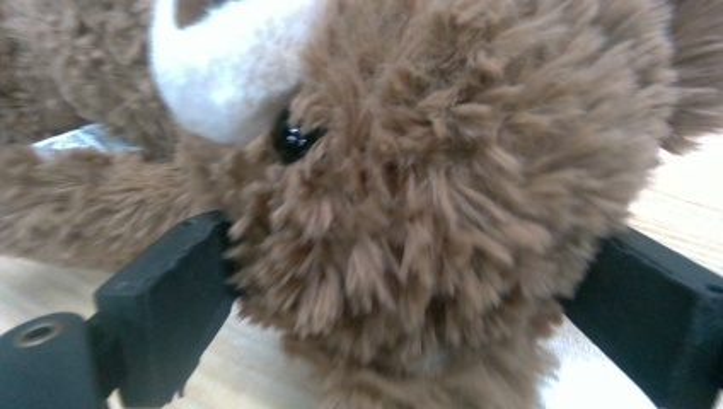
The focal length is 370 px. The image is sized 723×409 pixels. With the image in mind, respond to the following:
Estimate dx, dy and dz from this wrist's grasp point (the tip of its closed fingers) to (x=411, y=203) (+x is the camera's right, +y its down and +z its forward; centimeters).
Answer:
(0.0, -0.7, -4.4)

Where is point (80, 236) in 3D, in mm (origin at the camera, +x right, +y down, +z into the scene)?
(-90, 10, 118)

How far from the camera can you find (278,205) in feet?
0.244

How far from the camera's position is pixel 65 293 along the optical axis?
0.157 meters

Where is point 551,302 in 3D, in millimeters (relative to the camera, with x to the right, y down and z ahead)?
(41, 21, 79)

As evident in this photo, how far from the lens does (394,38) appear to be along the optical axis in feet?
0.212

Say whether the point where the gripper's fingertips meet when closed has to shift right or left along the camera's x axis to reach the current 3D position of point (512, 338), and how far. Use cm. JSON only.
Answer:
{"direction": "right", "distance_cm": 2.3}

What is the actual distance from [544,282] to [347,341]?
0.139ft

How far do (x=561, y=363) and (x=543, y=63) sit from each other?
0.345 feet

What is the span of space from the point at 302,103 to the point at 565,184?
0.051m

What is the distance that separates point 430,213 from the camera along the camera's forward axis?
0.224 ft

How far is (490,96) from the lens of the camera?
0.065m

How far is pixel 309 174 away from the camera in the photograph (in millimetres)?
70

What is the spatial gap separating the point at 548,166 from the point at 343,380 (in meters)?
0.060

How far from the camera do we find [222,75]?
0.074 m

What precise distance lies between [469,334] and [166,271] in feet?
0.192

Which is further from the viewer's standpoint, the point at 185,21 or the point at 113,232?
the point at 113,232

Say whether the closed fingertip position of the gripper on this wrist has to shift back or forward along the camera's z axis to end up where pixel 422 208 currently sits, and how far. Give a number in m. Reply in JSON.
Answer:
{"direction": "back", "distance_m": 0.044}

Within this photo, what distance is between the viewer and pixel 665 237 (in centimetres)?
14.7

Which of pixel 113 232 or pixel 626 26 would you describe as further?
pixel 113 232

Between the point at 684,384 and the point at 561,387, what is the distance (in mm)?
63

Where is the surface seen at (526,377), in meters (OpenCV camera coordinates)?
(0.036, 0.037, 0.079)

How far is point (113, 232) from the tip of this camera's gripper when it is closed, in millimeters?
89

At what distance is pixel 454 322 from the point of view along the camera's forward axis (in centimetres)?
7.4
